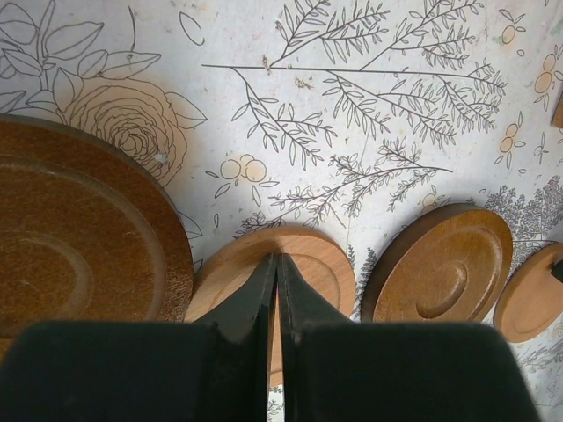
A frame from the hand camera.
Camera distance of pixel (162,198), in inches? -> 4.6 inches.
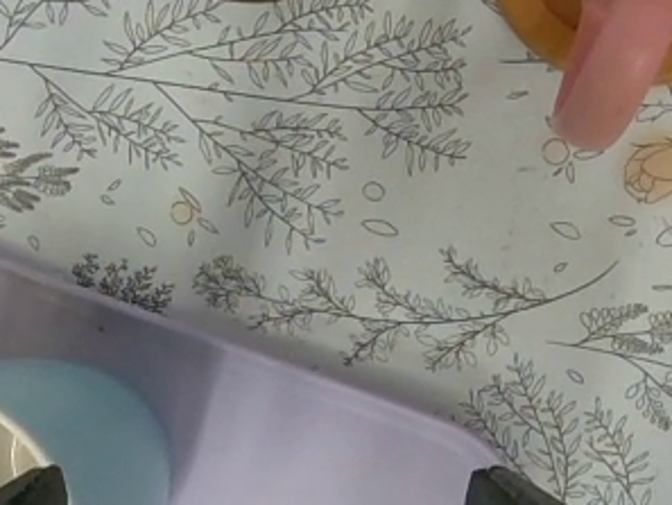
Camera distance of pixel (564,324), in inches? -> 10.8 inches.
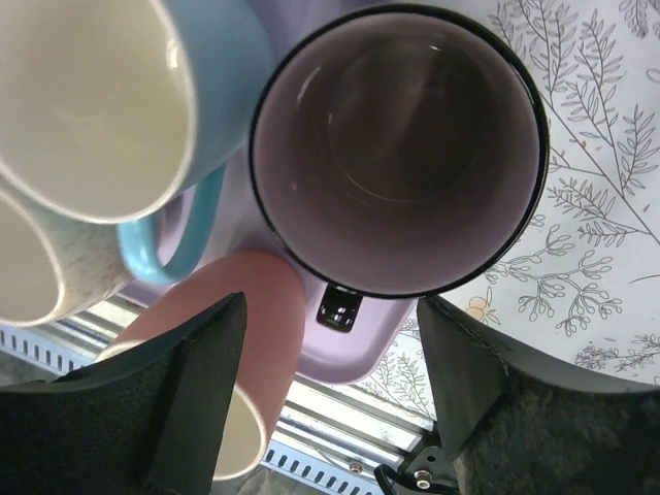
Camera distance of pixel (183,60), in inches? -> 4.0 inches.
